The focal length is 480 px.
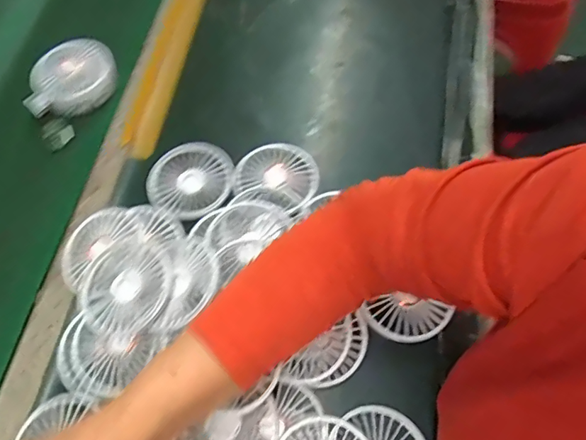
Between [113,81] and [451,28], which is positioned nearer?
[113,81]

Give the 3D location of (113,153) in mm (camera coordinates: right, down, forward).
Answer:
(-207, -76, 540)

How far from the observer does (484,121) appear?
562 mm

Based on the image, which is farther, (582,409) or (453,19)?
(453,19)

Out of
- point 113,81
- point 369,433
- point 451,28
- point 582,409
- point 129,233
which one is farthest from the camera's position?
point 451,28

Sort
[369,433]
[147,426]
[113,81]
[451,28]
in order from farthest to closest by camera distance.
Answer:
[451,28], [113,81], [369,433], [147,426]

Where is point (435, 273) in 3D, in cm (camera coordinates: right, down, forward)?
(8.5, 3.2, 29.3)

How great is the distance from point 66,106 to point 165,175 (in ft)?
0.525

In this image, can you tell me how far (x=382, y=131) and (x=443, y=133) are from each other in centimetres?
6.9

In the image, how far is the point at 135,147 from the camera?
0.542m

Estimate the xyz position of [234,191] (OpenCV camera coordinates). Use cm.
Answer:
(-6.4, -3.0, 51.8)

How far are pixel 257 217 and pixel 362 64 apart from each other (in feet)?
0.903

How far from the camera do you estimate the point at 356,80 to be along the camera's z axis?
2.003 ft

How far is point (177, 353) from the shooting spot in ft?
0.947

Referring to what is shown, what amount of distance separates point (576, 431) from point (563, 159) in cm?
12.5

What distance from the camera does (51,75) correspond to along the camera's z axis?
0.558 metres

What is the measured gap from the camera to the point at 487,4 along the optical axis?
67.0 centimetres

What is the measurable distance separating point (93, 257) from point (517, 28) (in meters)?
0.960

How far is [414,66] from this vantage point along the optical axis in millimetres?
624

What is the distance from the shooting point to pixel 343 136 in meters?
0.583

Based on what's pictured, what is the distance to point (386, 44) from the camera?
0.636 metres

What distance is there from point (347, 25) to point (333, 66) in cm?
6.4

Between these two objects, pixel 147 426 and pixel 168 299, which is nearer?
pixel 147 426
